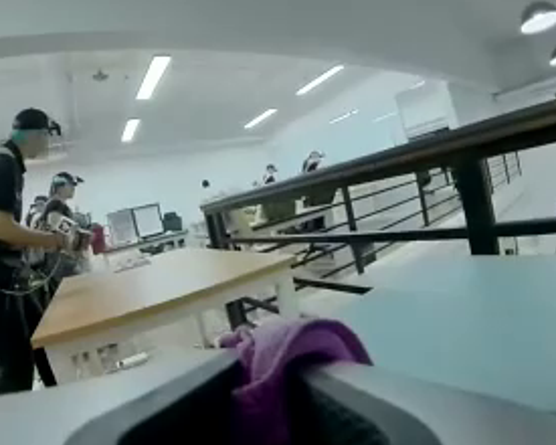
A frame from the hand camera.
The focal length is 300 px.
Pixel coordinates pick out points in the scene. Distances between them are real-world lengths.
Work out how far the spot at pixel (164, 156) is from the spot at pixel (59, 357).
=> 5.35 metres
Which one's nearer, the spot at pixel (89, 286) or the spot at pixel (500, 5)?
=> the spot at pixel (89, 286)
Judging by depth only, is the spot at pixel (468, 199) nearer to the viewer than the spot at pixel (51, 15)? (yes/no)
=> yes
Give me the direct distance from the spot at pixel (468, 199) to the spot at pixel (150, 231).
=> 3.98 metres
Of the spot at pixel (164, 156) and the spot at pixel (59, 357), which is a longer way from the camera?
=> the spot at pixel (164, 156)
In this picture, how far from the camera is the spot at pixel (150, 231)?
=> 3.98 metres
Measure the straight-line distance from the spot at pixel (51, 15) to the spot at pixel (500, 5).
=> 5.02 metres
